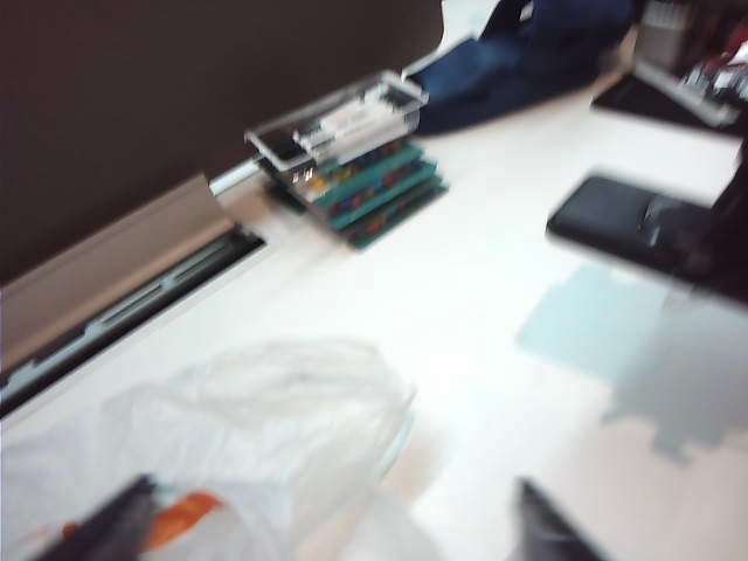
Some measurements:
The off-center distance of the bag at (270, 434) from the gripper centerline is 7.0 cm to the left.
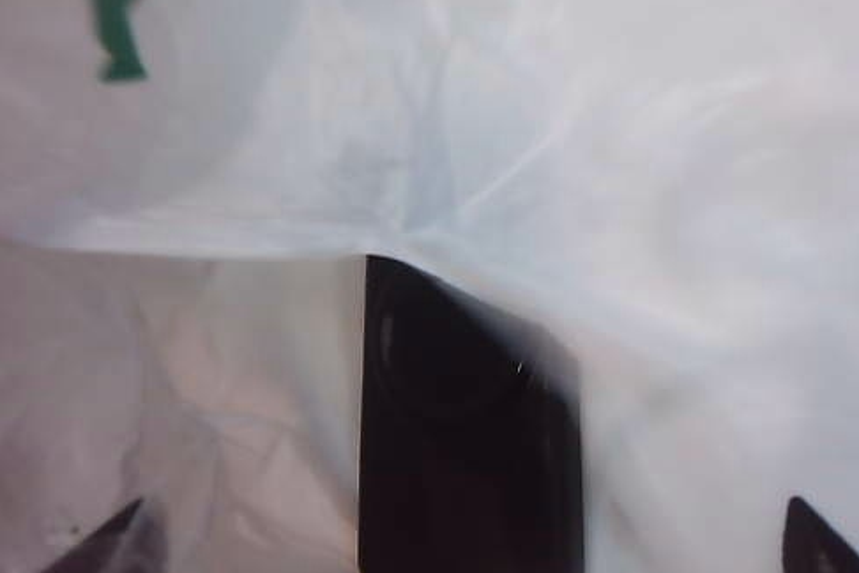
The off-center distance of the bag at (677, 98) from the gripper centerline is 4.4 cm to the right.
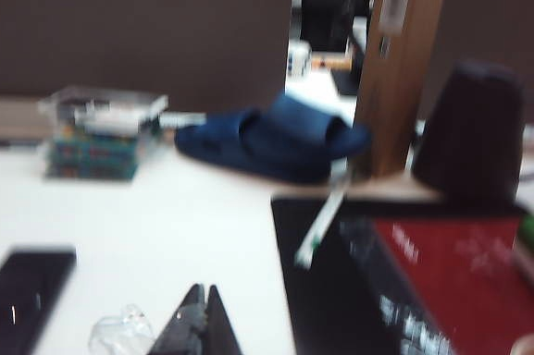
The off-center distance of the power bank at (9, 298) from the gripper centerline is 20.3 cm to the left.
